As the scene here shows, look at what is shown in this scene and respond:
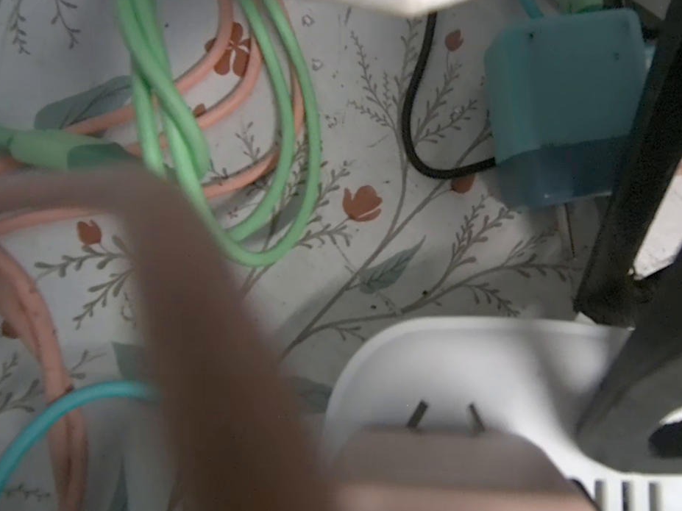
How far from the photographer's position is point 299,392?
0.147 meters

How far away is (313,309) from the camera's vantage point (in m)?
0.149

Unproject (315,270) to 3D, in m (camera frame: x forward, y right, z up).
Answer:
(0.150, -0.006, -0.004)

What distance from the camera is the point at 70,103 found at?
0.164 meters

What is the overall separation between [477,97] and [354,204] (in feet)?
0.166

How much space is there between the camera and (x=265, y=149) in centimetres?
15.6

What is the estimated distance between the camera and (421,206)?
5.86 inches

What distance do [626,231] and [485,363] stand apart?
0.044 metres

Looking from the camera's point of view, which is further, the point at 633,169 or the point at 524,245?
the point at 524,245

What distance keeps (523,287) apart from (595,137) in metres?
0.047

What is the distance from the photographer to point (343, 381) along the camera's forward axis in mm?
115

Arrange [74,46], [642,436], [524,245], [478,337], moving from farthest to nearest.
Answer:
[74,46]
[524,245]
[478,337]
[642,436]

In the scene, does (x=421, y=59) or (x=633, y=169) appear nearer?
(x=633, y=169)

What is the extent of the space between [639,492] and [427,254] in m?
0.078

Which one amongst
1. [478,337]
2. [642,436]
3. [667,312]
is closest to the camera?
[667,312]

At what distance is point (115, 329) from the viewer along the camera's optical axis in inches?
6.05

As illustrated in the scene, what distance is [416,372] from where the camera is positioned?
0.113 metres

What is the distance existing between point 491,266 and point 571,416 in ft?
0.161

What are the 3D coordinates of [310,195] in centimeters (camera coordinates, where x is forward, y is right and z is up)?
(15.1, -0.8, 1.7)

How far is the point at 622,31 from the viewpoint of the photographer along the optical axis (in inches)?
4.59

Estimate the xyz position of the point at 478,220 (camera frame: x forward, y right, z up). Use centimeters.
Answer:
(14.6, 4.3, 1.0)

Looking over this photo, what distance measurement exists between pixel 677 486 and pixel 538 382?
3.8 cm
